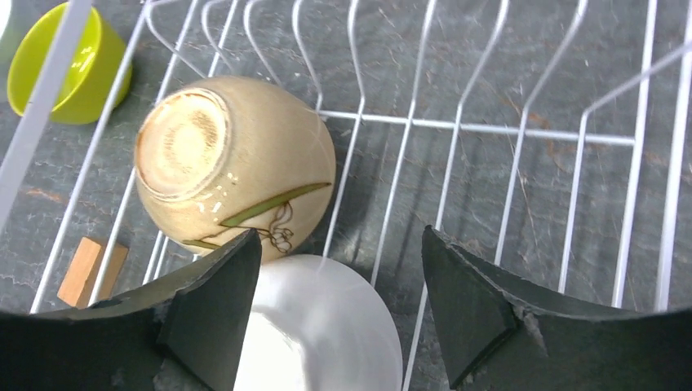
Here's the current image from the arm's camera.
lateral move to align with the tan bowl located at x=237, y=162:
Left: 0.049m.
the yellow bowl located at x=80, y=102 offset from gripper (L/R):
Left: 0.217m.
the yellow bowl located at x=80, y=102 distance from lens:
0.290m.
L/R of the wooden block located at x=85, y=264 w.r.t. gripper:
Left.
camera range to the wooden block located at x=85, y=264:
0.270m.
